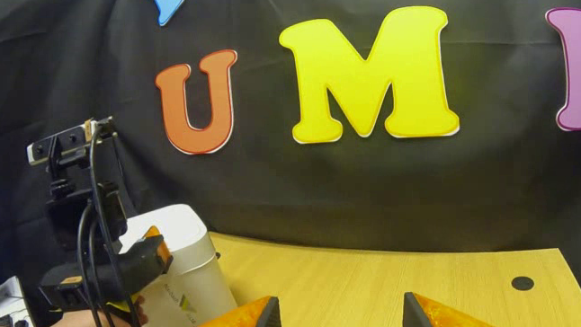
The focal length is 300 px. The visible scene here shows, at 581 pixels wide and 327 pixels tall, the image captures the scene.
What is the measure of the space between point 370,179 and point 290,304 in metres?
0.358

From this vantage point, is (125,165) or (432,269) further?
(125,165)

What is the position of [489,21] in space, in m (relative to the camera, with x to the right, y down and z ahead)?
(0.367, -0.329, 0.395)

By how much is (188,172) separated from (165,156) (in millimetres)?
108

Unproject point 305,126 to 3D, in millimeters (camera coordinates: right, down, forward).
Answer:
(31, -93, 623)

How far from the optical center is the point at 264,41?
24.71 inches

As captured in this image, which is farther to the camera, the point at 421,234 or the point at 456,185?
the point at 421,234

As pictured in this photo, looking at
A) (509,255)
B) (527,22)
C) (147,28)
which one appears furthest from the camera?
(147,28)

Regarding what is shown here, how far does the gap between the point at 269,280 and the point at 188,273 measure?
35.1 centimetres

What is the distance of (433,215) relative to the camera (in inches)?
22.42

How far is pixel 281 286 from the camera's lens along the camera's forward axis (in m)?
0.620

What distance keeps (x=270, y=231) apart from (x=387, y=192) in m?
0.361

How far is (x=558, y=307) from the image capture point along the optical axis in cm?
30.6

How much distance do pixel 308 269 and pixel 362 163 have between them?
12.95 inches

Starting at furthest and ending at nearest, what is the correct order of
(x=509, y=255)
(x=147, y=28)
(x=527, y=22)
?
(x=147, y=28) → (x=509, y=255) → (x=527, y=22)

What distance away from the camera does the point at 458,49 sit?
43.8 centimetres

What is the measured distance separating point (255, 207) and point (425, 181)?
0.437m

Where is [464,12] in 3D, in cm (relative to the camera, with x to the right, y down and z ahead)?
(32.1, -35.1, 41.5)

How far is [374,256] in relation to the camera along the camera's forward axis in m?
0.675

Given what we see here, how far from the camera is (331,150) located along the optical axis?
0.613 metres

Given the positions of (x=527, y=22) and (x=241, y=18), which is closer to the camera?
(x=527, y=22)

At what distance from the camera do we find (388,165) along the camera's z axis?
1.856 feet

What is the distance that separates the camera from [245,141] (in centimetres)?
70.7
